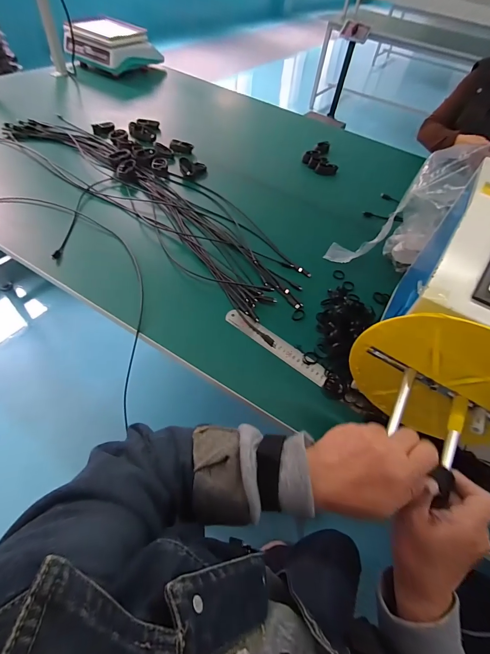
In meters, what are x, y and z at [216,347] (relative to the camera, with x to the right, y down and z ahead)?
(-0.053, 0.038, 0.577)

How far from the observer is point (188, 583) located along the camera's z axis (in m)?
0.183

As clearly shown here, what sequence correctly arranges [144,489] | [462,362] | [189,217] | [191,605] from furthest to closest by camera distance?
[189,217]
[462,362]
[144,489]
[191,605]

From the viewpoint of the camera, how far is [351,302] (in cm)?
64.3

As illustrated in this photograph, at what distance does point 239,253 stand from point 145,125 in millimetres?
694

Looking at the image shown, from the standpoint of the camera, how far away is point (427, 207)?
23.33 inches

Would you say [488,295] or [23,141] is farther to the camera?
[23,141]

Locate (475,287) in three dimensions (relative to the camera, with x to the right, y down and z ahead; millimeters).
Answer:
(255, -43, 347)

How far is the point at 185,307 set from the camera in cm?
61.5

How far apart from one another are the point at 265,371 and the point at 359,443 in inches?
11.08

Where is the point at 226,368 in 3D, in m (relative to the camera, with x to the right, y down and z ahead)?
(-0.033, 0.075, 0.561)

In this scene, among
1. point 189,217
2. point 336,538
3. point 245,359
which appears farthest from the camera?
point 189,217

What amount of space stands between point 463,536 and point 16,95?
5.621 ft

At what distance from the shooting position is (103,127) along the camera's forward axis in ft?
3.382

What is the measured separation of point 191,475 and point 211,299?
1.279ft

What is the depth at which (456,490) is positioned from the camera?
290 mm

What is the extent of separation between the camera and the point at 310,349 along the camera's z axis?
0.575 meters

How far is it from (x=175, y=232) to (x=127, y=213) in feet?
0.451

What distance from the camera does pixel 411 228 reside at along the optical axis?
2.359 feet

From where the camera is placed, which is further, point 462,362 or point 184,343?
point 184,343

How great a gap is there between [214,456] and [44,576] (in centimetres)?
16.0

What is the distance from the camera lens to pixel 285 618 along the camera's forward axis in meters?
0.258

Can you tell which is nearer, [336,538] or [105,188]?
[336,538]
